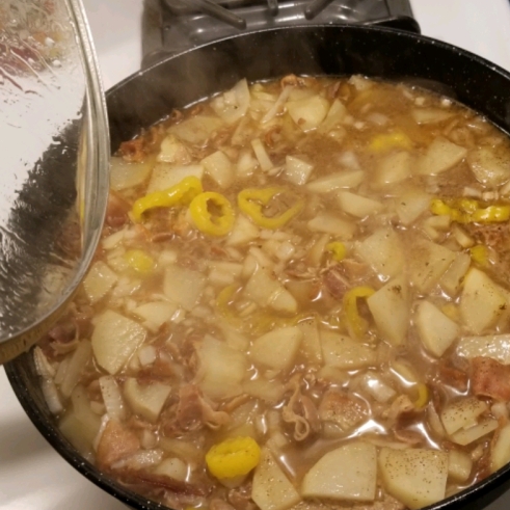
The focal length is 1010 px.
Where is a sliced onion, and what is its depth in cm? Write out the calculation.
Pixel: (112, 398)
Edge pixels: (105, 377), (119, 419)
Size in pixels = √((119 - 105)² + (419 - 377)²) = 44 px
Actual size ≈ 2.2 cm
Depth = focal length · actual size / size in pixels = 1010 · 2.2 / 44 = 50.5 cm
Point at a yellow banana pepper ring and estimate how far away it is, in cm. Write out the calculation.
Pixel: (167, 197)
Edge pixels: (130, 213), (200, 184)
Size in pixels = √((200 - 130)² + (213 - 184)²) = 76 px
Actual size ≈ 4.3 cm
Depth = focal length · actual size / size in pixels = 1010 · 4.3 / 76 = 57.1 cm
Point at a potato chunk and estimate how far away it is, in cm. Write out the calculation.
Pixel: (344, 474)
Edge pixels: (301, 489), (376, 461)
Size in pixels = √((376 - 301)² + (489 - 461)²) = 80 px
Actual size ≈ 3.7 cm
Depth = focal length · actual size / size in pixels = 1010 · 3.7 / 80 = 46.7 cm
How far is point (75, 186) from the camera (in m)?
0.445
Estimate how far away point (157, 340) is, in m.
0.523
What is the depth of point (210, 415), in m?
0.487
